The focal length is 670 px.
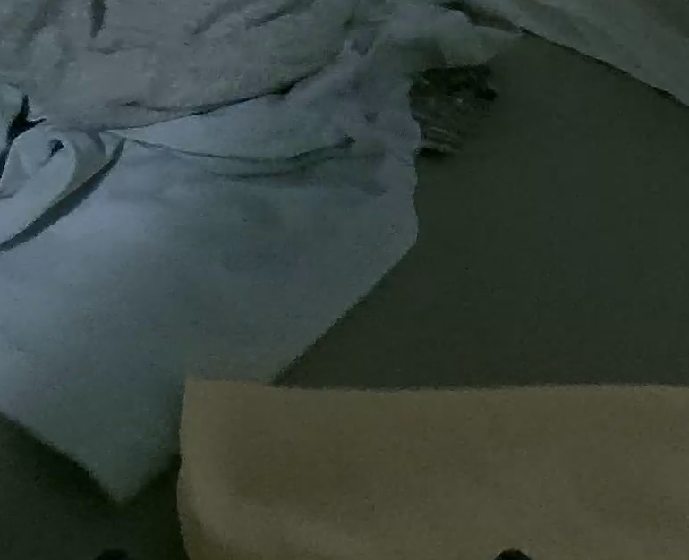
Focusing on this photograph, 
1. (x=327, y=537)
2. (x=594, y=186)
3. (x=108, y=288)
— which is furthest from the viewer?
(x=594, y=186)

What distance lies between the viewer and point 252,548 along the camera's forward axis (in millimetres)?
156

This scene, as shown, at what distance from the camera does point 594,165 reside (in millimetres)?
350

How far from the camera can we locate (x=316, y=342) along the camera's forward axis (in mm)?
220

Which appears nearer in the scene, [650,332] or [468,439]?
[468,439]

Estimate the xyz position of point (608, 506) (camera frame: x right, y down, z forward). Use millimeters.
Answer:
(80, 65, 183)

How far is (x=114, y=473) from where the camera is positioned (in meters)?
0.169

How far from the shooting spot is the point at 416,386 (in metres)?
0.213

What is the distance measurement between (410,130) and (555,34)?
253mm

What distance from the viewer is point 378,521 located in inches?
6.59

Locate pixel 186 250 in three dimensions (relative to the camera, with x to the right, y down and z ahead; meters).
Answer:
(-0.056, -0.011, 0.236)

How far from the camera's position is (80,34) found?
0.790ft

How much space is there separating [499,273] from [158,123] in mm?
148

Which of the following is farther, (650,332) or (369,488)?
(650,332)

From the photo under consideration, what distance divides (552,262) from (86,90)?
0.201m

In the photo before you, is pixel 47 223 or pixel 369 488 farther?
pixel 47 223

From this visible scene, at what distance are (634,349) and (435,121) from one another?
0.487 feet

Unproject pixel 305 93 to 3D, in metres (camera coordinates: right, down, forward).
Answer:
(-0.015, -0.078, 0.271)

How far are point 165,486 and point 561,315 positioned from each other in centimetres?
16.2

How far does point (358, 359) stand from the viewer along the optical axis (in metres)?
0.219

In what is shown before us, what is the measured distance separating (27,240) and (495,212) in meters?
0.195

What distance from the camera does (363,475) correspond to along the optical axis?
17.7 centimetres

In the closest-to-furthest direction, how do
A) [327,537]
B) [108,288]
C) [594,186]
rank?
1. [327,537]
2. [108,288]
3. [594,186]
